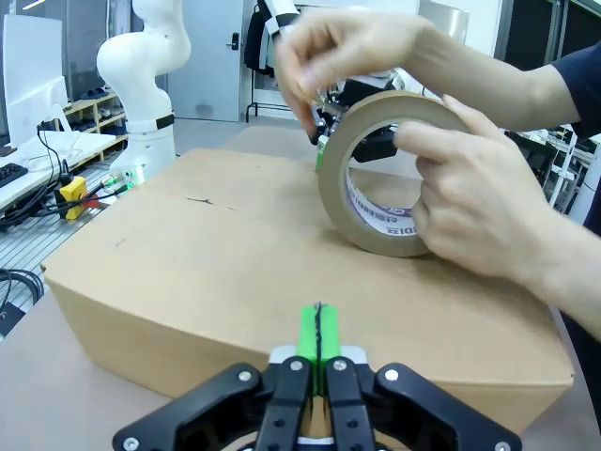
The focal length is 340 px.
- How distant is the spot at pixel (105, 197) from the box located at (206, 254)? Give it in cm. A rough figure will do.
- 61 cm
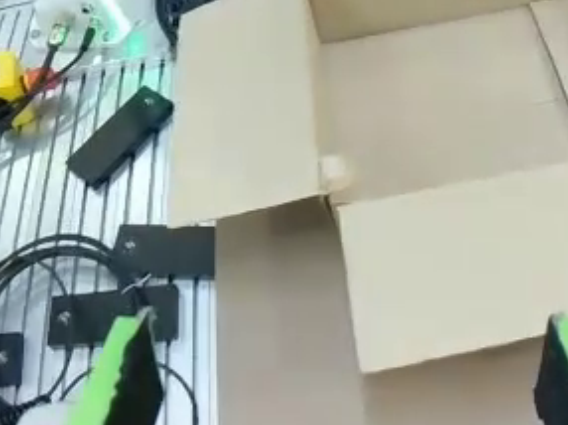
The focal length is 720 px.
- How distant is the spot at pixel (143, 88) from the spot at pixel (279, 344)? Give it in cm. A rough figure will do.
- 48 cm
